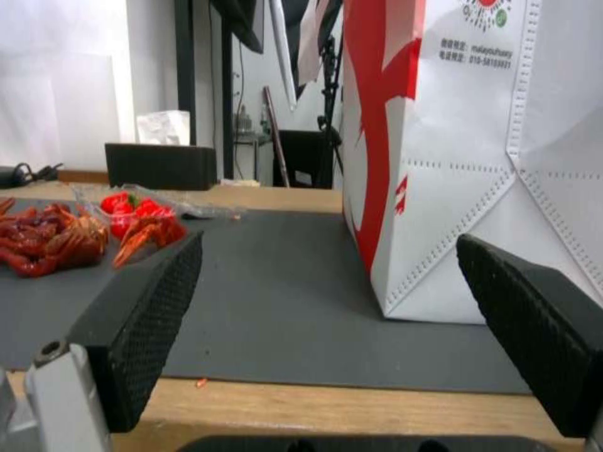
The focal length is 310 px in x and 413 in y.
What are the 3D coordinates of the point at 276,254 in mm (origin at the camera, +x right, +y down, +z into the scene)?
(-32, 28, 374)

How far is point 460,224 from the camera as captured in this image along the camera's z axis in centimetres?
23.6

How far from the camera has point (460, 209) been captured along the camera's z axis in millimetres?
235

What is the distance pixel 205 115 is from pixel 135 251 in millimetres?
812

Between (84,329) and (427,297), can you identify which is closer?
(84,329)

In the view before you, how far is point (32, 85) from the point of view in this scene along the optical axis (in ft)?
2.612

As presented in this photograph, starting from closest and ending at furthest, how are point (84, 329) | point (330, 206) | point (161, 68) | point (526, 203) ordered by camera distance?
point (84, 329) < point (526, 203) < point (330, 206) < point (161, 68)

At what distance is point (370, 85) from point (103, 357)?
0.266m

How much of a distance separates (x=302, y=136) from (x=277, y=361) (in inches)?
99.87

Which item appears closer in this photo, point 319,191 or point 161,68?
point 319,191

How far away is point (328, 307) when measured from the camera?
268mm

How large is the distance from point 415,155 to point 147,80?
0.888 metres

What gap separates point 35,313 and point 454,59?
1.185ft

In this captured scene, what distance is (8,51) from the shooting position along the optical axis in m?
0.783

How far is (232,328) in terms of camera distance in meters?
0.237

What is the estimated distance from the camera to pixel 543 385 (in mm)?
81

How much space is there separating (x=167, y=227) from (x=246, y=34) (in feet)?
3.564

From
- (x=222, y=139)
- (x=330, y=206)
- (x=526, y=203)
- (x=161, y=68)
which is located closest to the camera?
(x=526, y=203)

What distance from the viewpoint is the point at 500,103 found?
22.6cm

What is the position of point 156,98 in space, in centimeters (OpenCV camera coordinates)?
(-44.7, -29.1, 92.7)

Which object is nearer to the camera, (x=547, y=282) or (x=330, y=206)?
(x=547, y=282)

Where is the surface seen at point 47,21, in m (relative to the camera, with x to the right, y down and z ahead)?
(-0.652, -0.389, 0.769)

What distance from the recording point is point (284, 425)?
162mm
